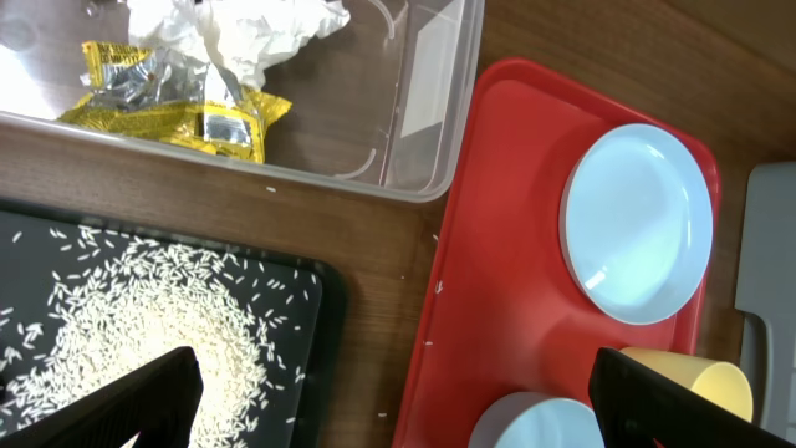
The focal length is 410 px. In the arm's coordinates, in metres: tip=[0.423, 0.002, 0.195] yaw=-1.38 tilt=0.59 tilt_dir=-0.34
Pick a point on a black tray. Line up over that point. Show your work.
Black tray: at (31, 256)
Where the gripper would land: (305, 283)
Gap right in the picture ≈ -0.159 m
Gap up in the picture ≈ 0.020 m
Picture right, in the arm's axes = (cos(yaw), sin(yaw)) = (cos(-1.38), sin(-1.38)) = (0.190, -0.982)
Picture up, in the arm's axes = (-sin(yaw), cos(yaw)) = (0.982, 0.190)
Move = gap right × picture right + gap up × picture up = -0.159 × (0.190, -0.982) + 0.020 × (0.982, 0.190) = (-0.011, 0.160) m
New position = tip + move = (0.423, 0.002) + (-0.011, 0.160) = (0.412, 0.162) m
Distance to move = √((-0.011)² + 0.160²) = 0.160 m
Lined up before moving (within 0.02 m)? 0.160 ≥ 0.02, so no
